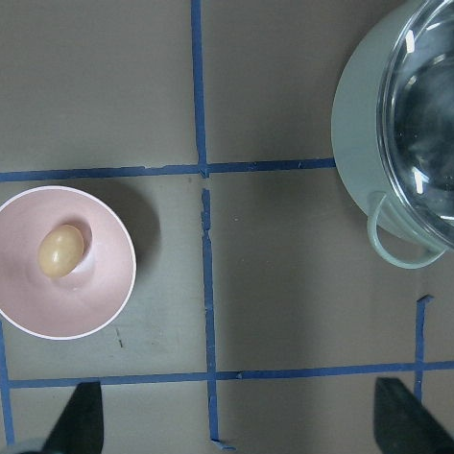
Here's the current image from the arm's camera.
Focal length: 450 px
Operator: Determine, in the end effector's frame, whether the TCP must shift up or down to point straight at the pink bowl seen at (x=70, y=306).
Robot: Down
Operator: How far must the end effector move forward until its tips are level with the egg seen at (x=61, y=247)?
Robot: ~29.0 centimetres
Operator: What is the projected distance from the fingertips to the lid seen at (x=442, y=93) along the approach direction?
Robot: ~28.5 centimetres
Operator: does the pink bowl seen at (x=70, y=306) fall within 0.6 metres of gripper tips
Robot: Yes
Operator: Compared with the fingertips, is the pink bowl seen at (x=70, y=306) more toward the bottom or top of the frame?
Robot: Top
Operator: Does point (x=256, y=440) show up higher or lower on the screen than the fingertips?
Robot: Lower
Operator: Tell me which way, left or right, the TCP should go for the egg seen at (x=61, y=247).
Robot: Left
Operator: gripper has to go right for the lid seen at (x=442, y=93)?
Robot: Yes
